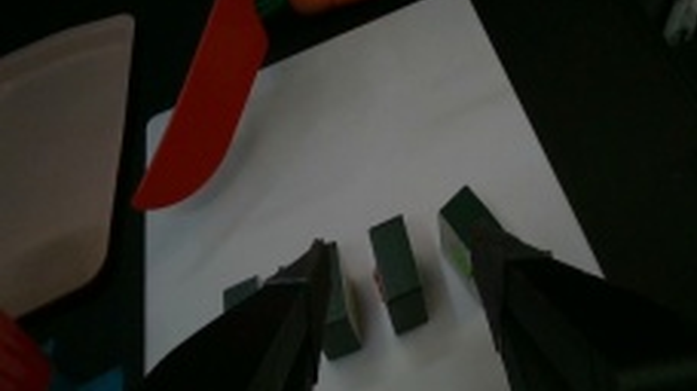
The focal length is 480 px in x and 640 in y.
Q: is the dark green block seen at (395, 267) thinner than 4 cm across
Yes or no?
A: Yes.
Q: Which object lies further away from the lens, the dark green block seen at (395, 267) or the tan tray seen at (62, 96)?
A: tan tray
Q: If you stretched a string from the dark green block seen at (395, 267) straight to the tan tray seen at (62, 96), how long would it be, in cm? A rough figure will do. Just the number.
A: 34
